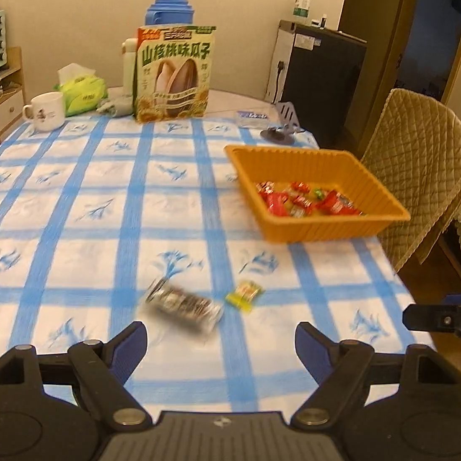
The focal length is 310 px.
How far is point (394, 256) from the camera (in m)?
0.918
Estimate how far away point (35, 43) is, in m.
1.065
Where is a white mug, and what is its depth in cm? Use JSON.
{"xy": [45, 110], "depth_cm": 61.5}
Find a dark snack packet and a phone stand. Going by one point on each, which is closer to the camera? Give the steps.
Dark snack packet: at (184, 306), depth ≈ 33.3 cm
Phone stand: at (286, 123), depth ≈ 70.2 cm
Compare the depths: 33.3 < 70.2
Closer: dark snack packet
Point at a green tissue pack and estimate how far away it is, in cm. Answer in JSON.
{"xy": [83, 91], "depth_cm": 72.0}
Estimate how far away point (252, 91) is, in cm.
135.8
